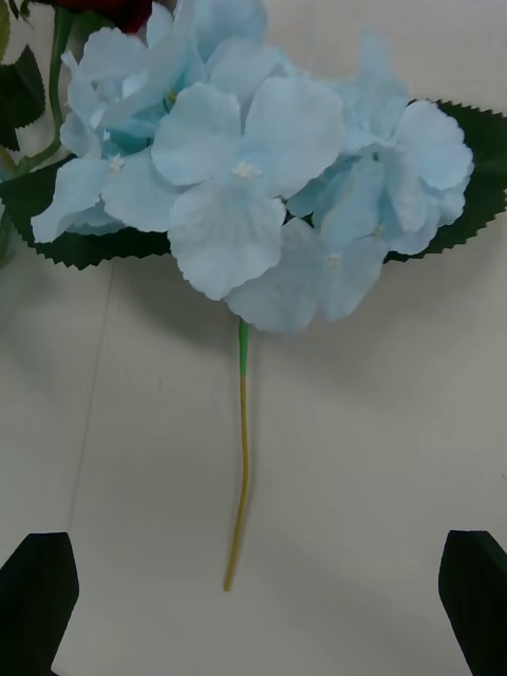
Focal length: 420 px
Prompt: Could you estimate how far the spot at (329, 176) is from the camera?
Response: Around 13.0 cm.

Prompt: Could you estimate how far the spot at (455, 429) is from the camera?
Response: Around 19.7 cm.

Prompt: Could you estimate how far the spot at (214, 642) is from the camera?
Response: Around 25.3 cm.

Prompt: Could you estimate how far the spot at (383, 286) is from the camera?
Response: Around 19.9 cm.

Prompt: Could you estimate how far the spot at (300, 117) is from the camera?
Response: Around 11.3 cm.

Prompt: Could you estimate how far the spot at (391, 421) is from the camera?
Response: Around 20.5 cm.

